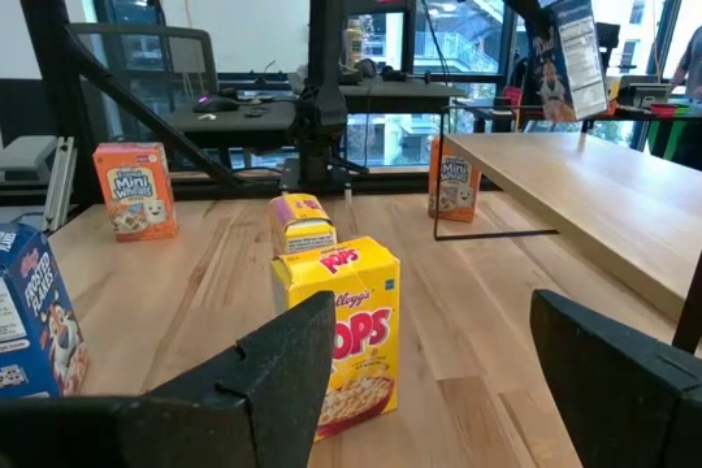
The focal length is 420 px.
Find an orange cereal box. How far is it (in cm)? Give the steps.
Location: (131, 163)
Endpoints: (127, 143), (145, 240)
Span in pixels = √((145 − 127)² + (240 − 143)²) = 99 px
Physical span ≈ 12.9 cm
Distance from the camera = focal length × physical span / span in pixels = 420 × 12.9 / 99 = 54.7 cm
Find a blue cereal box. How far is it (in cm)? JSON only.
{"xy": [30, 349], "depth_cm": 26.2}
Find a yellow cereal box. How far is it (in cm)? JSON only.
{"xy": [354, 268], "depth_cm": 25.4}
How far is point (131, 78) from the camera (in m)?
1.474
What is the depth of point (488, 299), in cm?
45.6
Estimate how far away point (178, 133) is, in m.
0.673
